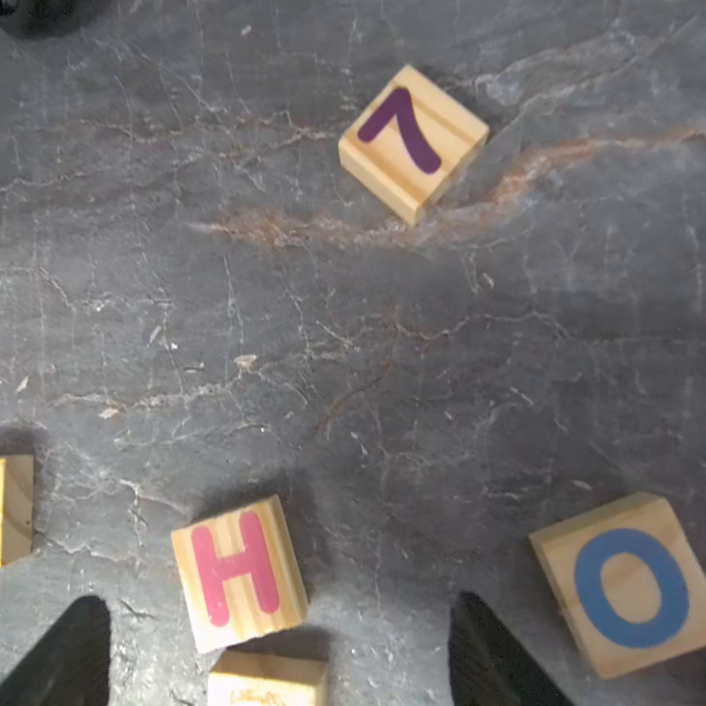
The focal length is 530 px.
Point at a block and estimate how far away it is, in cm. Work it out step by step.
Location: (634, 592)
Edges: (564, 615), (694, 556)
Apparent size = √((694 - 564)² + (615 - 556)²) = 143 px
True size ≈ 3.1 cm
Distance = focal length · true size / apparent size = 530 · 3.1 / 143 = 11.5 cm
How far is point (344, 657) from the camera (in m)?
0.147
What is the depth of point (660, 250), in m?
0.145
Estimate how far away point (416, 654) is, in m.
0.143
